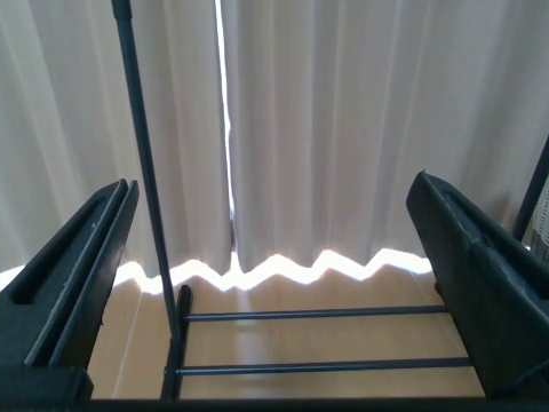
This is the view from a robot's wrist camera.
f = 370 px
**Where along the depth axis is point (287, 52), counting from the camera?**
Roughly 84.5cm from the viewpoint.

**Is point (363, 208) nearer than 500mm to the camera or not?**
No.

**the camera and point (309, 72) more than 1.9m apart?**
No.

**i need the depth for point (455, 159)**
The camera is 102.7cm from point (455, 159).

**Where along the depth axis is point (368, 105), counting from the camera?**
The camera is 93.4cm from point (368, 105).

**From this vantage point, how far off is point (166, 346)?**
Close to 90.6cm.

